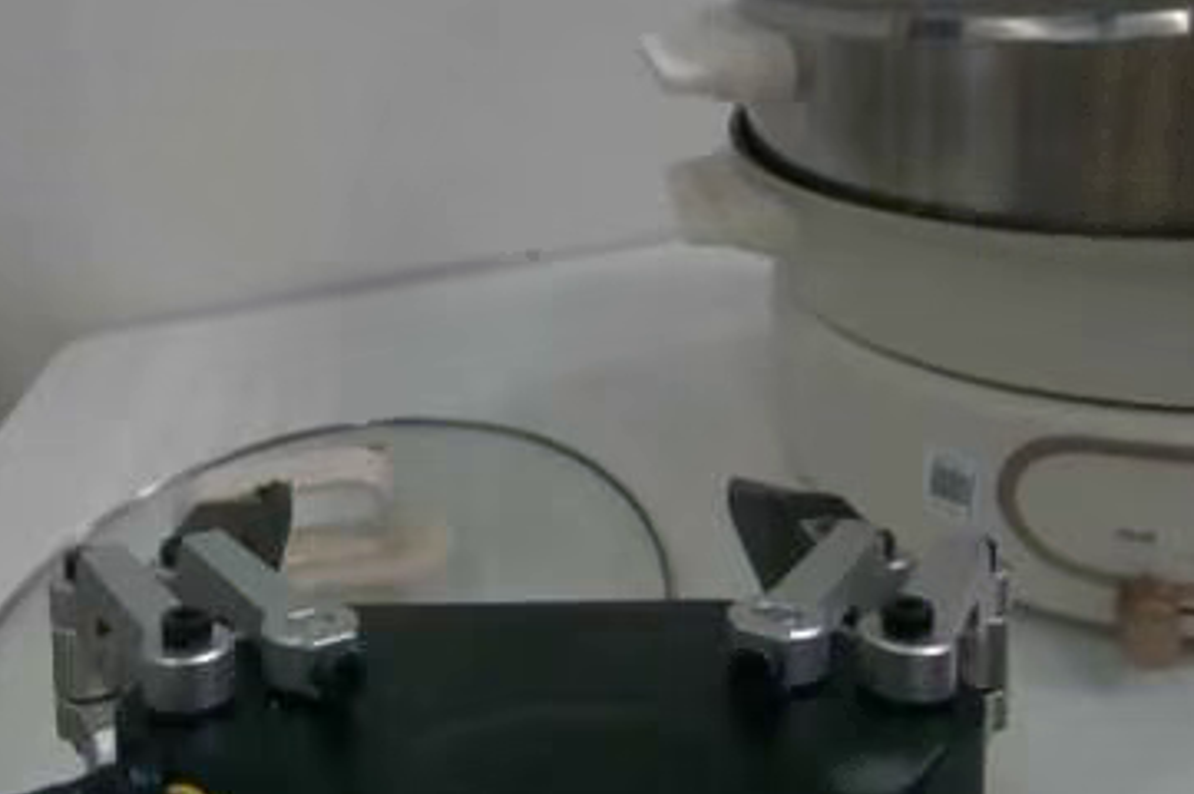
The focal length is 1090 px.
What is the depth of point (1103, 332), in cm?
31.2
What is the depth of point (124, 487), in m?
0.546
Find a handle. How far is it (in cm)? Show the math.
Location: (722, 57)
Edges: (643, 54), (802, 54)
Apparent span = 802 - 643 = 159 px
Real span: about 5.7 cm
Depth = focal length * real span / apparent span = 1090 * 5.7 / 159 = 39.1 cm
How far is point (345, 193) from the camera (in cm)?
72.0
